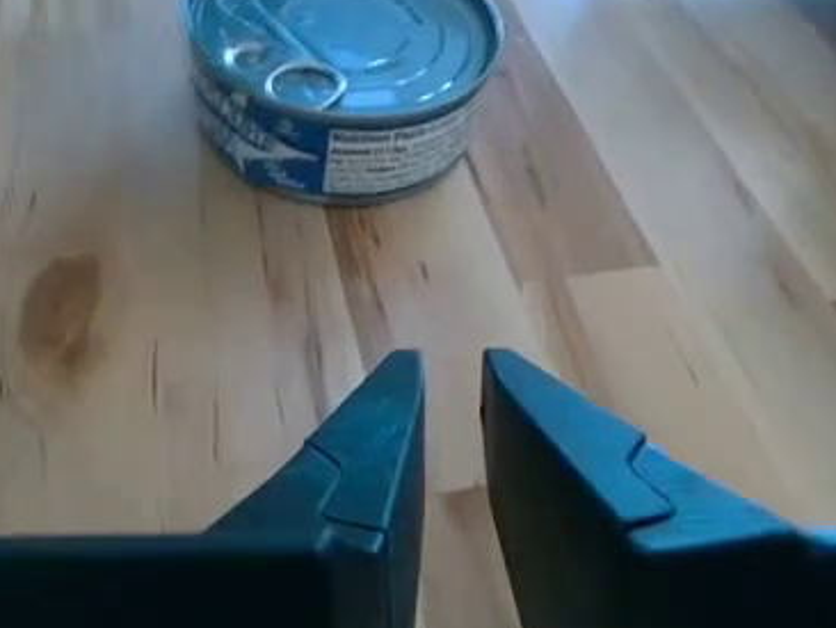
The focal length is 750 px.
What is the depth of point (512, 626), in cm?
14.1
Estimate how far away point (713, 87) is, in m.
0.260
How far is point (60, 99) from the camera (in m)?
0.213
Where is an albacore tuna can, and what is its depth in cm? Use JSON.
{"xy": [343, 30], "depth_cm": 19.3}
